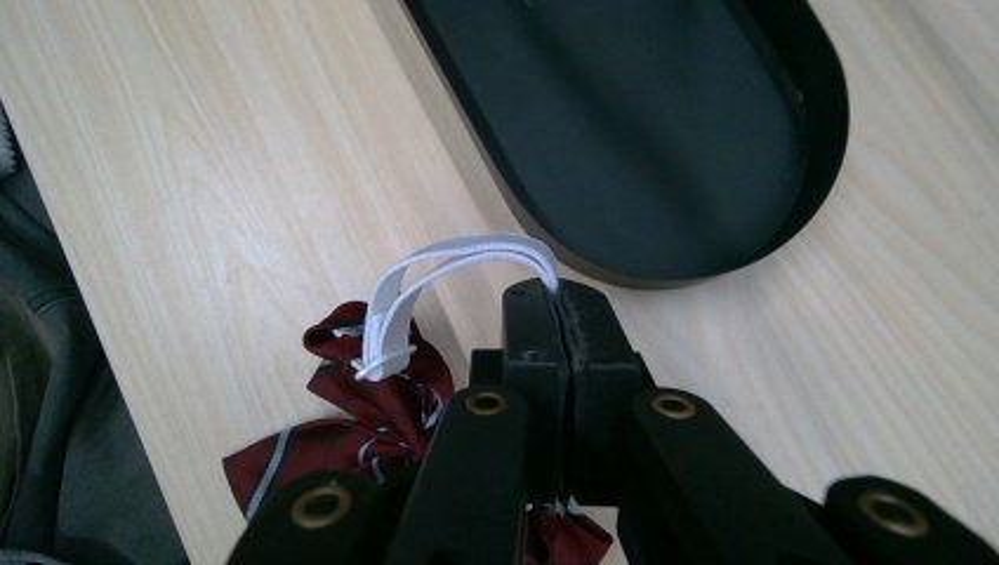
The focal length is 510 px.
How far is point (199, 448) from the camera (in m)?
0.225
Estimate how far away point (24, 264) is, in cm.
34.0
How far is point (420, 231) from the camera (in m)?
0.240
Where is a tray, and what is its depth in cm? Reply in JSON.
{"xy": [811, 154], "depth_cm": 23.7}
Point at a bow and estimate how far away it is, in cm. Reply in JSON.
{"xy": [366, 408], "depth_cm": 20.6}
